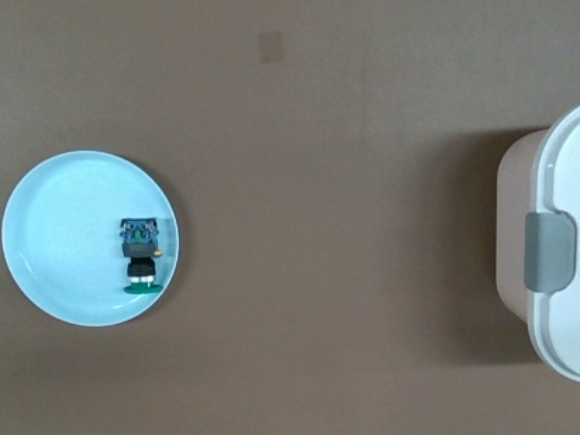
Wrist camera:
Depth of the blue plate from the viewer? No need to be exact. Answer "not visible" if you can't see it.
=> I'd estimate 571 millimeters.
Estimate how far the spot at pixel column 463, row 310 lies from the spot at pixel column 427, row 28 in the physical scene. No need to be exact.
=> I'd say 298 millimeters.
